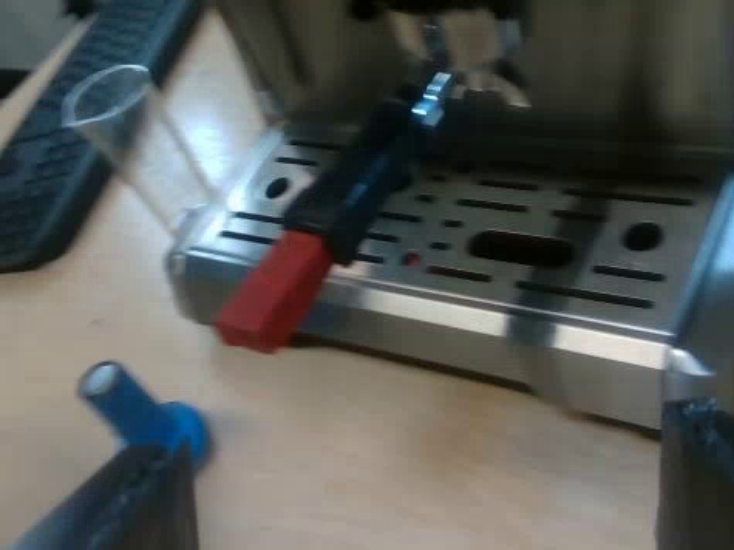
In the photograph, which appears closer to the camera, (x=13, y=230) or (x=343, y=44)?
(x=343, y=44)

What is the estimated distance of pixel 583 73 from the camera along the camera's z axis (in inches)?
17.88

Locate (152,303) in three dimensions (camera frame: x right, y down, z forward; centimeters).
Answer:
(-13.8, 1.8, 61.7)

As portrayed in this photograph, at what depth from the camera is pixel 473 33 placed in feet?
1.258

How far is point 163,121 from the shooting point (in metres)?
0.590

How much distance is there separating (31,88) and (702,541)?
2.913 feet

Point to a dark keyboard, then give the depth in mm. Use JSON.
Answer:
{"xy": [48, 144], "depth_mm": 772}

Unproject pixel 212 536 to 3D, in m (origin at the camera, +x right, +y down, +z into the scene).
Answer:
(-0.077, 0.131, 0.477)

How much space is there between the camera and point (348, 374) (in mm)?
517

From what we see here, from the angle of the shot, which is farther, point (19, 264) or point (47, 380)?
point (19, 264)

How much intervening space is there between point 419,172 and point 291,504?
0.624 feet

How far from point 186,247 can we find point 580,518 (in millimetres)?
270

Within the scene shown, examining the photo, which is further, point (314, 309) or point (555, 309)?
point (314, 309)

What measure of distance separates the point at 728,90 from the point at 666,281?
0.305 feet

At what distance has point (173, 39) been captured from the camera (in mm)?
833

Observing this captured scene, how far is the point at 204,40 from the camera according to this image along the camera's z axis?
0.835m

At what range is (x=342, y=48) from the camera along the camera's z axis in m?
0.525

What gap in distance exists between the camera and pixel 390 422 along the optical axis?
0.485 metres
